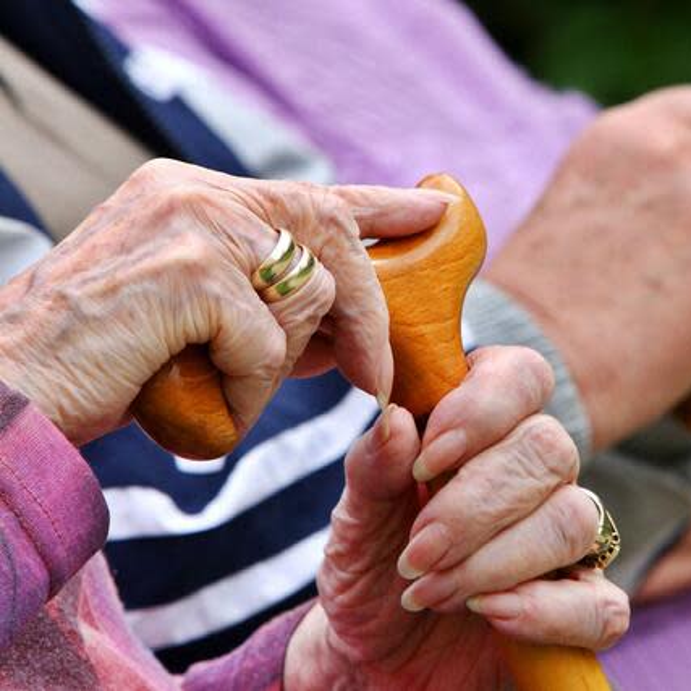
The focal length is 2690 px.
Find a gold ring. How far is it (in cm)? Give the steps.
Pixel: (601, 538)
Endpoints: (593, 492), (602, 568)
Size in pixels = √((602 − 593)² + (568 − 492)²) = 77 px
True size ≈ 2.3 cm
Depth = focal length × true size / size in pixels = 2690 × 2.3 / 77 = 80.4 cm
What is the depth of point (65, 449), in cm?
73.0
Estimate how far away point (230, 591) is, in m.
0.893
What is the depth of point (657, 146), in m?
1.029
